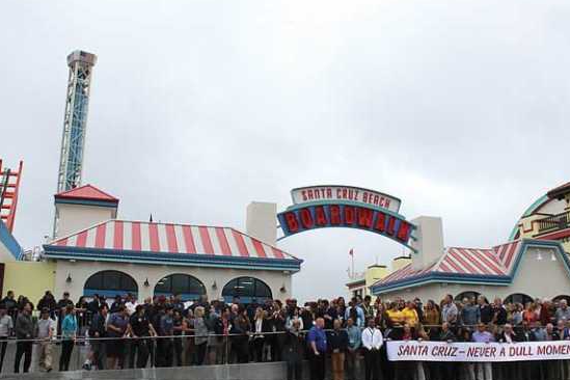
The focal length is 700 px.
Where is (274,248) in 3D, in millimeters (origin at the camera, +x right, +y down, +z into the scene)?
(-401, 2216, 26449)

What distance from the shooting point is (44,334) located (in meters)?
16.6

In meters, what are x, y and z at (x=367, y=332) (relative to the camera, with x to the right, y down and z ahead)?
(1.91, 3.33, 16.52)

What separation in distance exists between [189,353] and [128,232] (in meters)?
9.47

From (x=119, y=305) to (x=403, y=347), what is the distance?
23.1ft

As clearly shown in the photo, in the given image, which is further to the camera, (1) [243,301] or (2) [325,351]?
(1) [243,301]

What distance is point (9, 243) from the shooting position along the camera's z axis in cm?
2404

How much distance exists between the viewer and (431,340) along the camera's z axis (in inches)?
686

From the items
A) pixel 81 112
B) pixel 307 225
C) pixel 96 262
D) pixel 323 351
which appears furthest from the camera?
pixel 81 112

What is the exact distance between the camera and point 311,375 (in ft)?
54.3

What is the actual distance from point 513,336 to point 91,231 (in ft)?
47.6

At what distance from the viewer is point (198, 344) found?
16853mm

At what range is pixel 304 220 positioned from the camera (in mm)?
27719

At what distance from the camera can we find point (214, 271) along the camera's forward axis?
24.9m

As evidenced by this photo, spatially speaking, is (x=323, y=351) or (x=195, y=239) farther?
(x=195, y=239)

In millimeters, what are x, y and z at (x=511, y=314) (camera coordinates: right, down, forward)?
(6331, 3472, 20017)

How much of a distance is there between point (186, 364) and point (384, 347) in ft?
15.6

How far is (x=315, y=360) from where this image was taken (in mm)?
16492

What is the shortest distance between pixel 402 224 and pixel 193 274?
9563 mm

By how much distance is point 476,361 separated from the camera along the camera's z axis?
1768 centimetres

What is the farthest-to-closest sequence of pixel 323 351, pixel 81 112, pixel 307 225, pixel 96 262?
1. pixel 81 112
2. pixel 307 225
3. pixel 96 262
4. pixel 323 351

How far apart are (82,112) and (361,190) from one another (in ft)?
141
